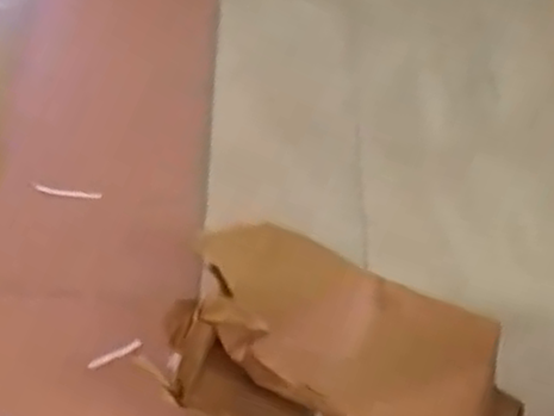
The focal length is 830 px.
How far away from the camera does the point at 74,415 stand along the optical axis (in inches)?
50.00

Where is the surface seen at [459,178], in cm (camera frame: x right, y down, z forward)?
(41.9, -6.8, 192.5)

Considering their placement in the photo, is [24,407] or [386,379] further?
[24,407]

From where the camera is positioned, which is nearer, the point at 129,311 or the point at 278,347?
the point at 278,347

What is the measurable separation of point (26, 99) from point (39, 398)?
134.5 cm

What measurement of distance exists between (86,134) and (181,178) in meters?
0.326

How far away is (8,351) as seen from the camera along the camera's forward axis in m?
1.357

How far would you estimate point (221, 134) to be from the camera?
2359 millimetres

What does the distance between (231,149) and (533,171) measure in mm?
854

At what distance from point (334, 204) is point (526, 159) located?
1.619ft

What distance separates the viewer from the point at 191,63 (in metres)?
2.431

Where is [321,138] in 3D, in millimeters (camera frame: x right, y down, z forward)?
(116, -182, 2199)

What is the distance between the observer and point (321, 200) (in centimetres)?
211.6

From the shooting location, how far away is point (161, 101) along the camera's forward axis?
2.464 meters

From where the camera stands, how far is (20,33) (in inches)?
96.14

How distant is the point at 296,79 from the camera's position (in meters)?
2.293

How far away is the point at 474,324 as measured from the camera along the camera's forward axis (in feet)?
3.862

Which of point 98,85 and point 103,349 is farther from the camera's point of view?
point 98,85

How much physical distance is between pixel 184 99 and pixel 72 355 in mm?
1233

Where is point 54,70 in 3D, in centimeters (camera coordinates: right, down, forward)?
(-65.7, -40.3, 243.8)

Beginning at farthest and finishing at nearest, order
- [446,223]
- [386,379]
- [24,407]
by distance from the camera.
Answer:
[446,223] → [24,407] → [386,379]

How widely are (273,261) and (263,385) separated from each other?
0.217 meters

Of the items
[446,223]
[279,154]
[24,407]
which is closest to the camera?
[24,407]
